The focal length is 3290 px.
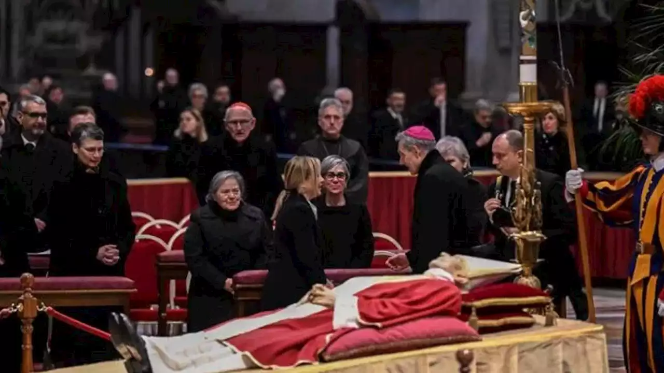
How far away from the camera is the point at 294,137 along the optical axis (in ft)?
137

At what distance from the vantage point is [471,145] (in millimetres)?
34187

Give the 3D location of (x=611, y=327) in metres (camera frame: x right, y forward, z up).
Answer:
(2.11, 24.84, -1.06)

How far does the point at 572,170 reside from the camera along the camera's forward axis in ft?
53.4

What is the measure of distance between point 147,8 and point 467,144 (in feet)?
51.9

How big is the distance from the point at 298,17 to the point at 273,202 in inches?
982

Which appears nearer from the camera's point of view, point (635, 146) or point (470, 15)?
point (635, 146)

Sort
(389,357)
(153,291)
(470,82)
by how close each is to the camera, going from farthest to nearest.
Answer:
(470,82), (153,291), (389,357)

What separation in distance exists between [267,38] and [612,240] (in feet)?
62.8

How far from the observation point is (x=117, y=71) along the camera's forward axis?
49281mm

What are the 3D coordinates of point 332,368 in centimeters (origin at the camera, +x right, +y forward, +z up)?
(0, 1359, -75)

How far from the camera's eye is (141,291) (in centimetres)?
2230

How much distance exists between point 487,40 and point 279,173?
1387 cm

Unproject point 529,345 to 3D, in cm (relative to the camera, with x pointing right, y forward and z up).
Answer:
(88, 1473, -71)

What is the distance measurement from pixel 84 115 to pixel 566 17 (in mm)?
19797

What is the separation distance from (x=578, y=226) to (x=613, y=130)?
16.2 meters

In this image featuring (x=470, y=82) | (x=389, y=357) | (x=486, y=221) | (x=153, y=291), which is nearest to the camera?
(x=389, y=357)

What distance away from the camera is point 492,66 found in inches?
1750

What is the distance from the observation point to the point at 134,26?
4956 centimetres

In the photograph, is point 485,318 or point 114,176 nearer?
point 485,318

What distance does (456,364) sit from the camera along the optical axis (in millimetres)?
14187

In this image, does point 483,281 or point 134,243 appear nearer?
point 483,281

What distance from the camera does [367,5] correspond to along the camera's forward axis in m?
45.8
